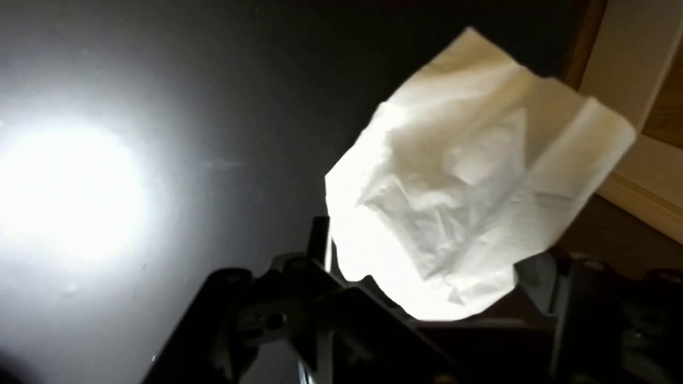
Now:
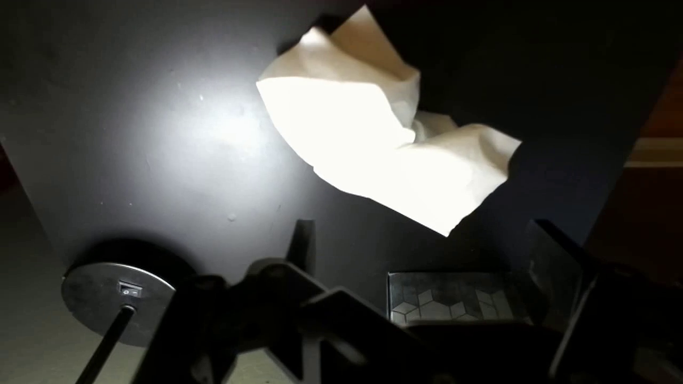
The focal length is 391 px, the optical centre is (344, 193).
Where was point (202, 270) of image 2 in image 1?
[26, 377]
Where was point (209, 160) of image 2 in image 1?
[24, 215]
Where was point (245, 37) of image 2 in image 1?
[69, 30]
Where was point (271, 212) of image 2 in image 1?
[133, 277]
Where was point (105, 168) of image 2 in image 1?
out of view
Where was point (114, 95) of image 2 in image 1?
out of view
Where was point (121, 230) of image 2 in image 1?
out of view
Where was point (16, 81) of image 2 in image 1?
out of view
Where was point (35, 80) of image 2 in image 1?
out of view
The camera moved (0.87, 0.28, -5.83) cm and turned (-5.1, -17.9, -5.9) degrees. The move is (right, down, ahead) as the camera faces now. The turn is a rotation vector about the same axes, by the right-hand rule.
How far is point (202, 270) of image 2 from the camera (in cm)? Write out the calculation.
Same point in image 1: (26, 377)
Lens distortion: small
Corrected for the turn = (26, 377) rotated by (5.1, 17.9, 5.9) degrees = (187, 288)
Disparity in y = 288 - 270 = 18 px
Pixels from centre = 288 - 193 = 95 px
Depth = (focal length * move down - pixels from centre * move ahead) / disparity = (391 * 0.28 - 95 * (-5.83)) / 18 = (109.48 - (-553.85)) / 18 = 663.33 / 18 = 36.9 cm
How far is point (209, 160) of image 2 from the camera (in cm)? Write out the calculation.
Same point in image 1: (24, 215)
Lens distortion: small
Corrected for the turn = (24, 215) rotated by (5.1, 17.9, 5.9) degrees = (191, 157)
Disparity in x = 191 - 209 = -18 px
Pixels from centre = 191 - 344 = -153 px
Depth = (focal length * move right - pixels from centre * move ahead) / disparity = (391 * 0.87 - (-153) * (-5.83)) / (-18) = (340.17 - 891.99) / (-18) = -551.82 / (-18) = 30.7 cm
